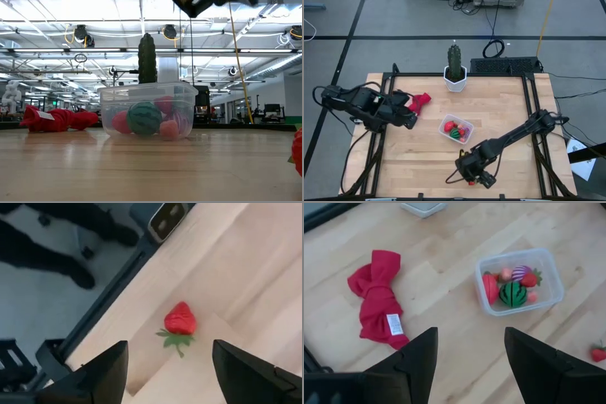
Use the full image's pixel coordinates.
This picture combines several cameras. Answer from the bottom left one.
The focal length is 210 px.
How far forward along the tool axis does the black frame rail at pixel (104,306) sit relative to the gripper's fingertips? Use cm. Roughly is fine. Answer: 14 centimetres ahead.
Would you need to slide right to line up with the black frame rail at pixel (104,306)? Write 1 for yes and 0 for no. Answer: 0
